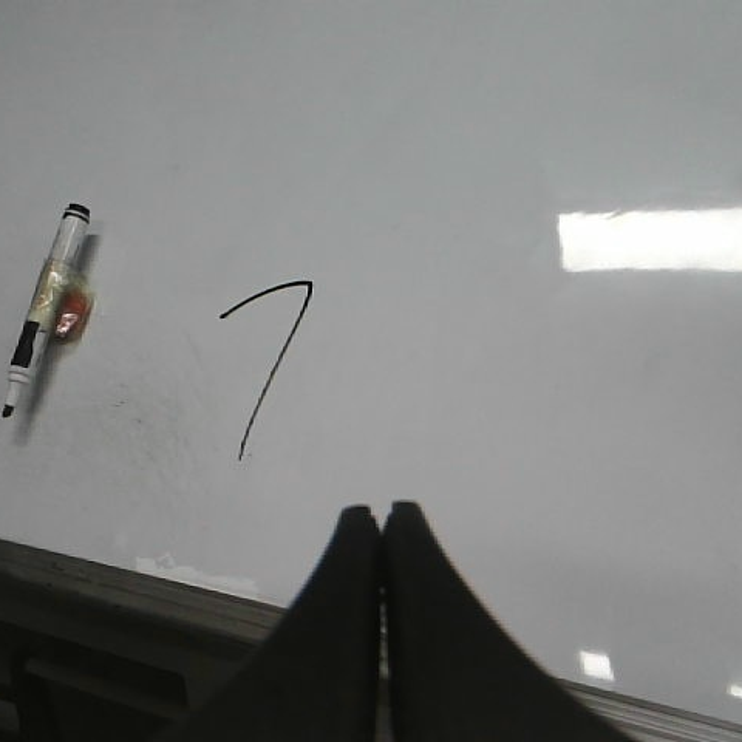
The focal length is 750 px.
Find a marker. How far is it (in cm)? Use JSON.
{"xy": [57, 269], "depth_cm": 46.7}
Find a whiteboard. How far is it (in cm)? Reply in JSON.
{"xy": [628, 449], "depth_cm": 32.9}
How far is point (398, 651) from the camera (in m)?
0.078
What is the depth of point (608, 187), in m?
0.376
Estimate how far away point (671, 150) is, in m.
0.371
